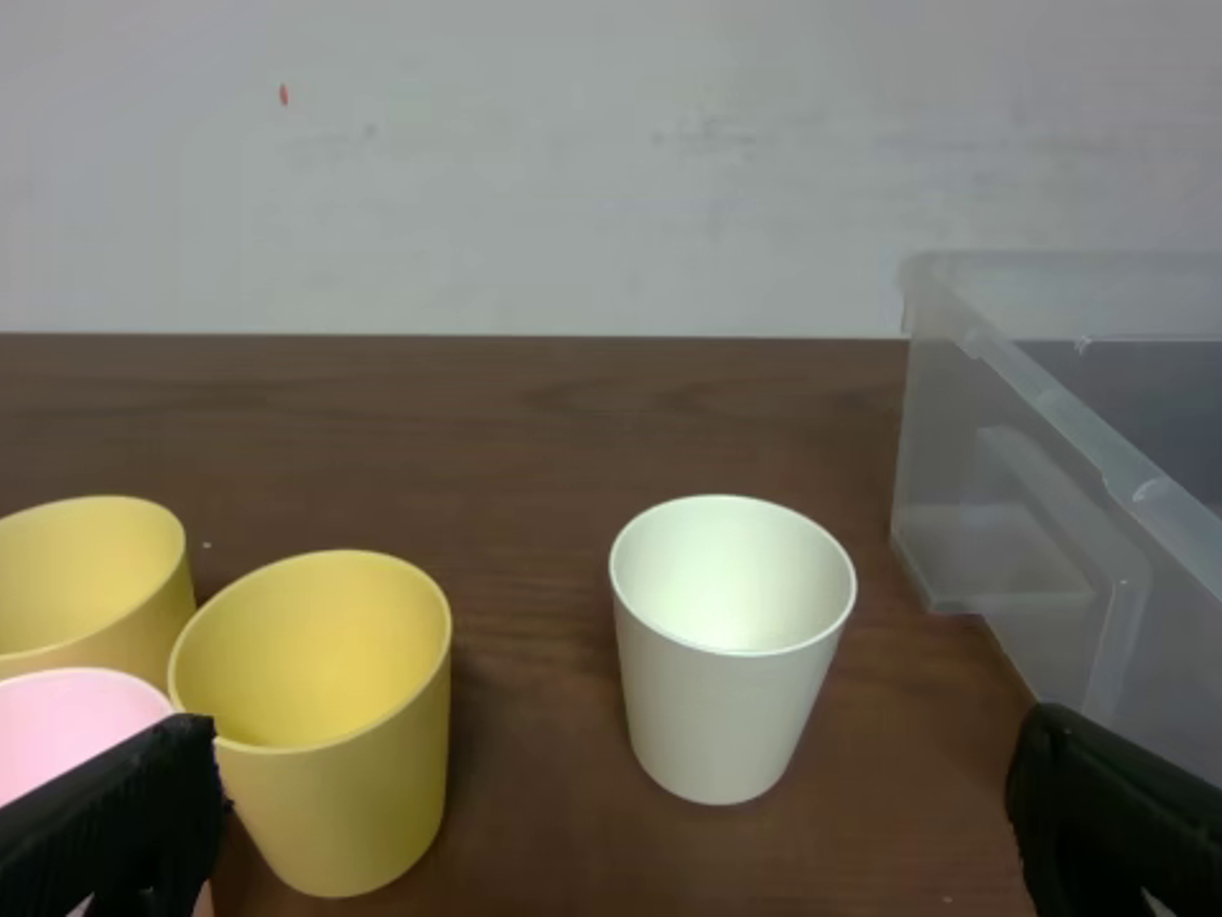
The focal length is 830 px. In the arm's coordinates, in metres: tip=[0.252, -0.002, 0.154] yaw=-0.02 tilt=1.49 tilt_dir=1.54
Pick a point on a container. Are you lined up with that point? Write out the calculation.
Container: at (1157, 485)
Where the gripper would land if lowered straight down: below the image
Gap right in the image ≈ 0.145 m
Gap up in the image ≈ 0.112 m
Image right, in the arm's axes = (cos(yaw), sin(yaw)) = (cos(-0.02), sin(-0.02)) = (1.000, -0.020)
Image up, in the arm's axes = (-sin(yaw), cos(yaw)) = (0.020, 1.000)
Move = gap right × image right + gap up × image up = 0.145 × (1.000, -0.020) + 0.112 × (0.020, 1.000) = (0.147, 0.109) m
Goal = tip + move = (0.252, -0.002) + (0.147, 0.109) = (0.399, 0.107) m
Length of the move = √(0.147² + 0.109²) = 0.183 m
Lined up (within 0.02 m)? 0.183 ≥ 0.02, so no
